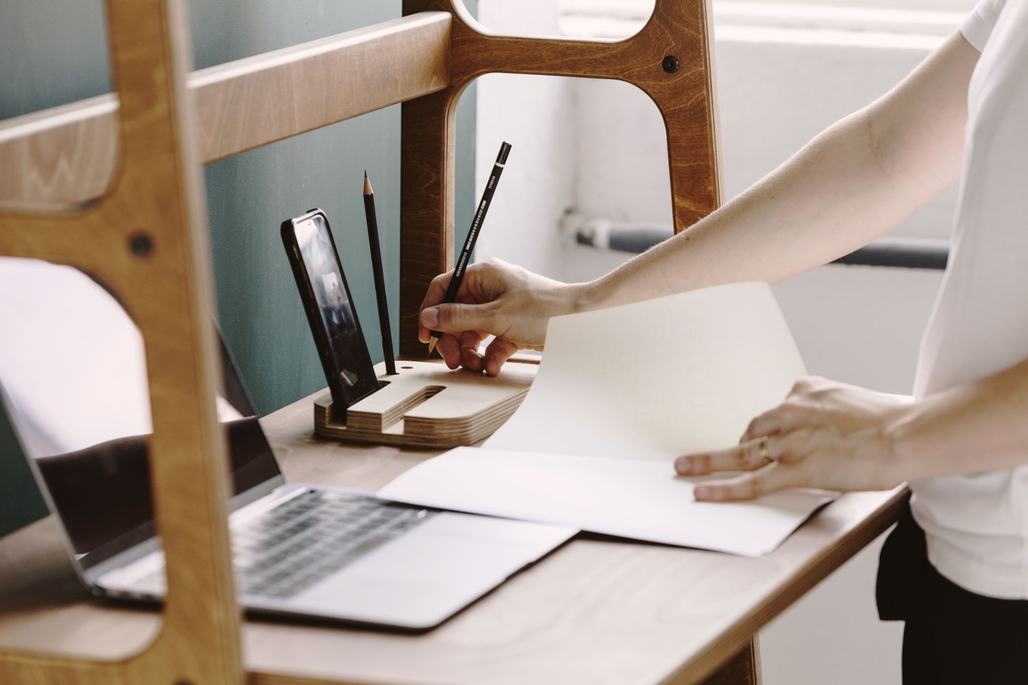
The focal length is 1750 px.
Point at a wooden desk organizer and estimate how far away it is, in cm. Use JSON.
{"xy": [427, 406], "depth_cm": 127.1}
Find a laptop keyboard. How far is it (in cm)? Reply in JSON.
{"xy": [309, 540], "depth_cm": 103.7}
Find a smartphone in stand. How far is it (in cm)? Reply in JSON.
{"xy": [329, 308], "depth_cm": 129.0}
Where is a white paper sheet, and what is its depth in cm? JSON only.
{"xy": [600, 497], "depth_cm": 110.9}
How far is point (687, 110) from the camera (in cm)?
147.5
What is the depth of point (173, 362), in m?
0.840
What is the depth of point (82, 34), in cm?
126.6
